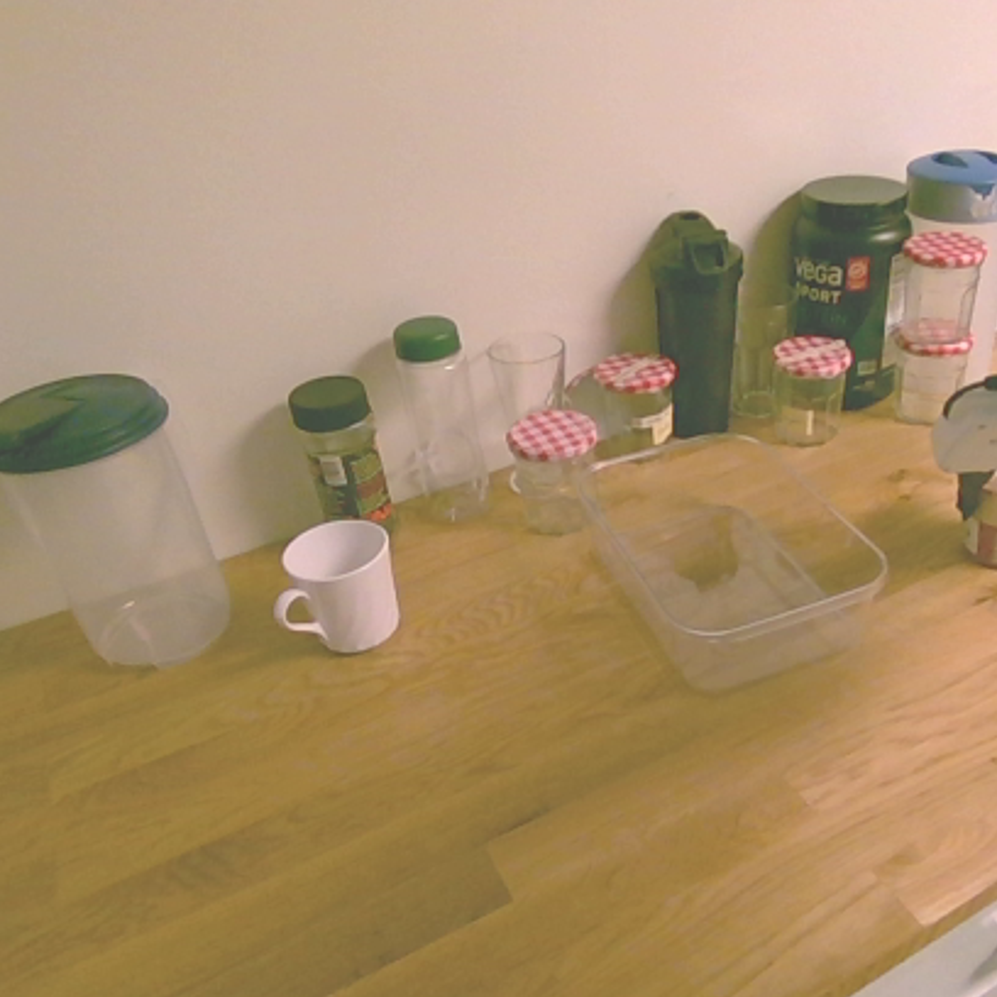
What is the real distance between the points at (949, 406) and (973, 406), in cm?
1.6
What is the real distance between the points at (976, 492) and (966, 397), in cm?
13.0
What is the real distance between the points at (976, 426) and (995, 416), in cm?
1.4
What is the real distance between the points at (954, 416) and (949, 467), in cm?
4.9
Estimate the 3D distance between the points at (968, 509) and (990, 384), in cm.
16.7
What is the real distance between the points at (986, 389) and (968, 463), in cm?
7.5
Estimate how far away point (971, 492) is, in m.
0.773
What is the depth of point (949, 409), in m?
0.678
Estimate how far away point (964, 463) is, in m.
0.717
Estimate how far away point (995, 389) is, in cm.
65.7
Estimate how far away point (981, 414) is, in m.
0.667
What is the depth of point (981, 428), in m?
0.676
